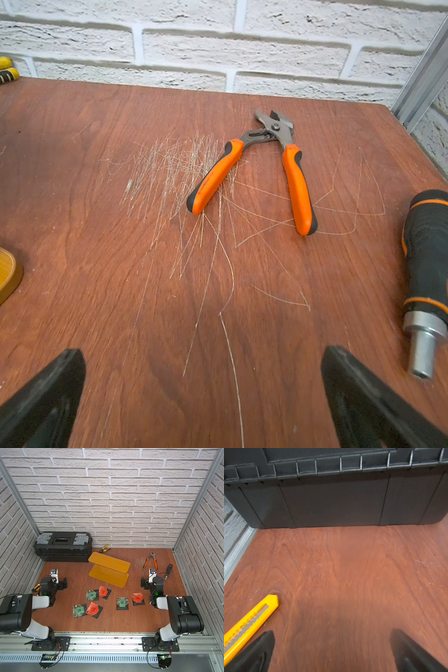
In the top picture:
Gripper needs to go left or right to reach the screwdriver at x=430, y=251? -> right
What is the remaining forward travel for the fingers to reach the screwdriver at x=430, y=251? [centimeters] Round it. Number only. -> 10
